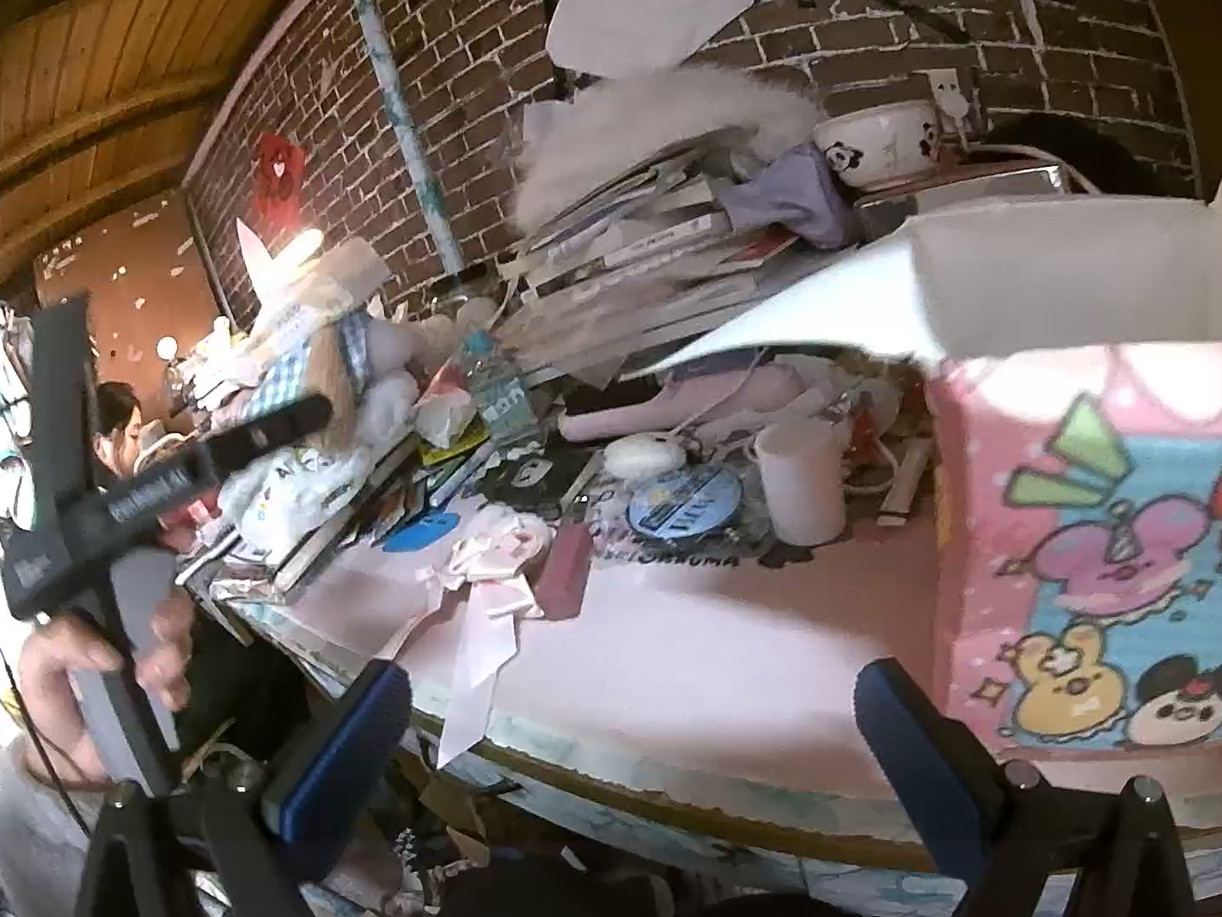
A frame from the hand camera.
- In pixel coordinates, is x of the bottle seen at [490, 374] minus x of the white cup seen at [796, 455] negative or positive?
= negative
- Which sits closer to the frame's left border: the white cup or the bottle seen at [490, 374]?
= the bottle
